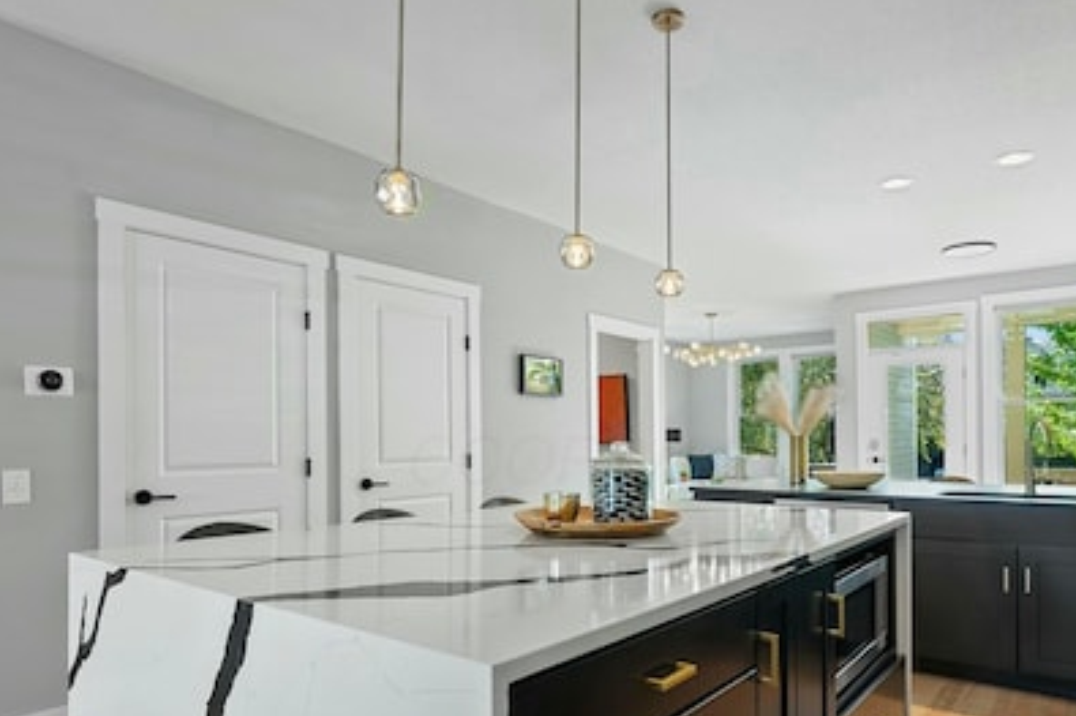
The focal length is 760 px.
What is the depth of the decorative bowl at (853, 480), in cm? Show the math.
Edge pixels: (812, 476), (883, 478)
Real size ≈ 37.5 cm
Apparent size = sqrt((883 - 812)^2 + (478 - 476)^2) = 71 px
Distance from the camera = focal length * real size / apparent size = 760 * 37.5 / 71 = 401.4 cm
